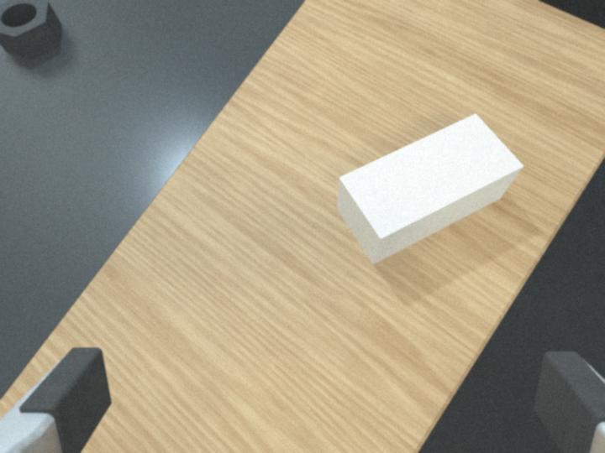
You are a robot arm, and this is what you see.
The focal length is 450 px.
Is the block left or right of the robot hand? right
On which side, left or right, of the fingers is the nut? left
what sideways move puts the gripper in line with the spot at [440, 315] (centimetres)? 6.4 cm to the right
Sideways distance, fingertips to the spot at [316, 308] (centimetres)? 0.1 cm to the left
alignment move for the spot at [88, 139] (centimetres)? 14.9 cm to the left, 2.8 cm up
From the fingertips, how far forward (along the gripper axis) is the nut (centimetres)? 24.3 cm
Compute the up-down displacement of the nut from the gripper's pointing axis in the gripper's own frame. Answer in centimetres. 9.4 cm up
